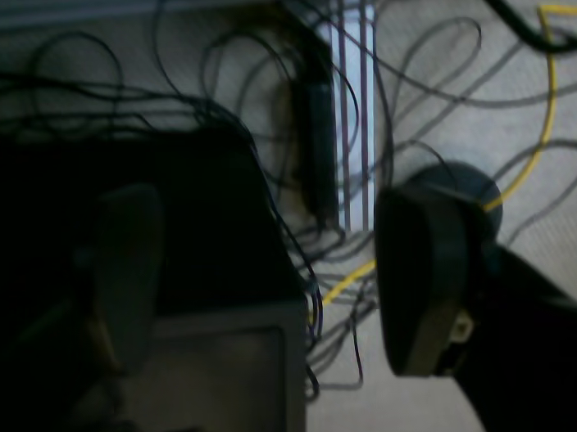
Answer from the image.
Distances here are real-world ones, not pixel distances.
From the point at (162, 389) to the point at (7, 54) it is 57.2 centimetres.
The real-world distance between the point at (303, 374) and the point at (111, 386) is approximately 11.7 centimetres.
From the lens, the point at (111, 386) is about 25.8 centimetres away.
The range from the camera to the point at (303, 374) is 28.0 centimetres.
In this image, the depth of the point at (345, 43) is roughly 63.3 centimetres.
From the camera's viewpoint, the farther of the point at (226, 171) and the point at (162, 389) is the point at (226, 171).
